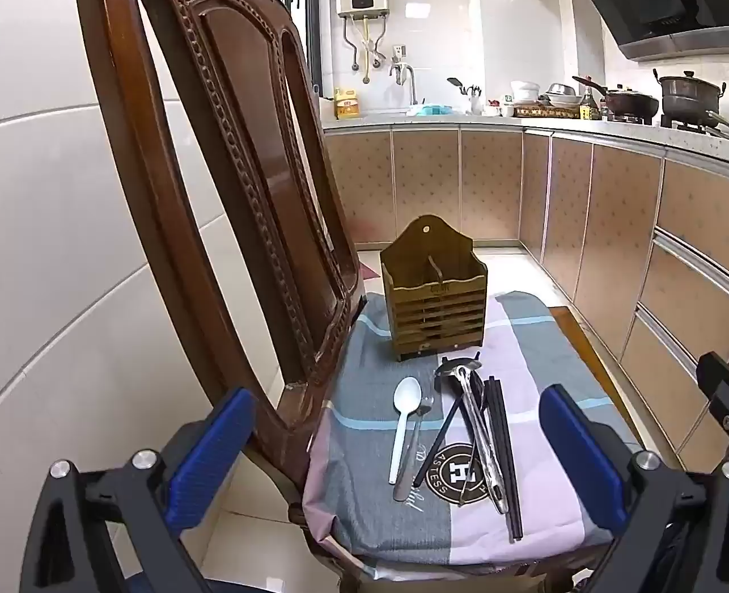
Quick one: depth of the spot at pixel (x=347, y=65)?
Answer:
2005 mm
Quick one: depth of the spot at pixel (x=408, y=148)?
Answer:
1783 mm
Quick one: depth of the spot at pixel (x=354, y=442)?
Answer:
383 mm
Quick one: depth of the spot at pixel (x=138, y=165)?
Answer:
171 mm
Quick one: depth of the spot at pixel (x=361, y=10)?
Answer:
1712 mm
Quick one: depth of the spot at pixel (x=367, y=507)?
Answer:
302 mm
